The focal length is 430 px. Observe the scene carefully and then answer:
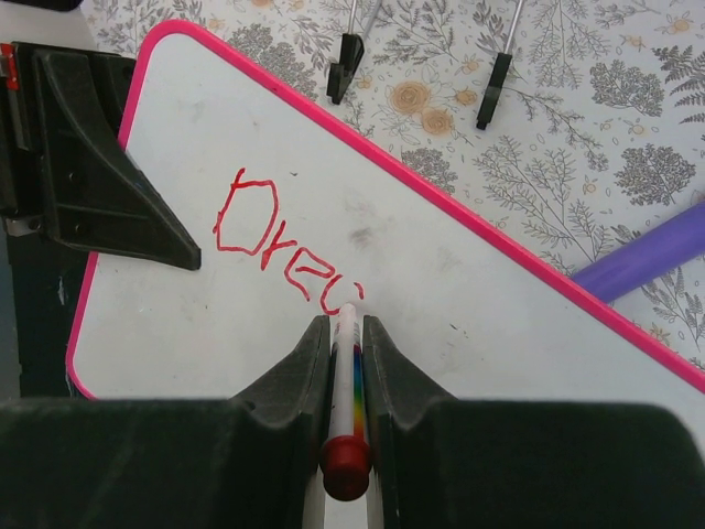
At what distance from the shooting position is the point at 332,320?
209 millimetres

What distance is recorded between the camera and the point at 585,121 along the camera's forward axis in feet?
1.290

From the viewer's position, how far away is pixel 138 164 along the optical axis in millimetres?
227

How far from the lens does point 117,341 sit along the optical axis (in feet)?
0.910

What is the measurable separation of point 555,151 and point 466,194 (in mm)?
90

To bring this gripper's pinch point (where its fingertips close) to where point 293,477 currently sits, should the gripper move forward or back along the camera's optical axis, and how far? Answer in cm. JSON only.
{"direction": "back", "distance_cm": 9.2}

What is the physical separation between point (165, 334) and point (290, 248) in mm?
108

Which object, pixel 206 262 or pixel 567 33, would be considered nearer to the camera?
pixel 206 262

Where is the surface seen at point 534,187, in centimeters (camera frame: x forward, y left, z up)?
(38.3, -16.2, 7.2)

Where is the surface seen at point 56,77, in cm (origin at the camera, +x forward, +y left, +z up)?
(20.2, 14.0, 9.1)

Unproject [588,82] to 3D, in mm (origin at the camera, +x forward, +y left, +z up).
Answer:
(405, -223, 177)

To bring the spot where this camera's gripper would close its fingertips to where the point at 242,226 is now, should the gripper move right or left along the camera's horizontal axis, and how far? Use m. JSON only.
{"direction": "left", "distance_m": 0.053}

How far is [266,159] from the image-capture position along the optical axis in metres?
0.199

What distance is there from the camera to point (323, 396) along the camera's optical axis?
0.309 ft

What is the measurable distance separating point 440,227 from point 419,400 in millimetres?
108

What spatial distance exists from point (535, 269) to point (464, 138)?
27.4cm

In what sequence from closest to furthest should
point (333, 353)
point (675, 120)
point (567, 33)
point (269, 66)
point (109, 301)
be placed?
point (333, 353), point (109, 301), point (675, 120), point (567, 33), point (269, 66)

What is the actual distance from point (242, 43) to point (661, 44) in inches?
16.99

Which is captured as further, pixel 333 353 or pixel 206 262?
pixel 206 262

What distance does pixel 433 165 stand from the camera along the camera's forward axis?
0.407 meters

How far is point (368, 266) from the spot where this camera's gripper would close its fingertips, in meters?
0.050

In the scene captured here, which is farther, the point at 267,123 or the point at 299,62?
the point at 299,62

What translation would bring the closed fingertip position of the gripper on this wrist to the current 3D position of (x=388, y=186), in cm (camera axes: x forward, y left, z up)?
(3.2, -1.6, 5.4)

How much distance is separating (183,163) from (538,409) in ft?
0.713

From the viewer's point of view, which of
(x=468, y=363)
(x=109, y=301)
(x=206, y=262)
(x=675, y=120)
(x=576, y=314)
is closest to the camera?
(x=576, y=314)

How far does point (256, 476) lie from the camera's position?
47mm

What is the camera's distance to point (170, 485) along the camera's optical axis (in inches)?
1.20
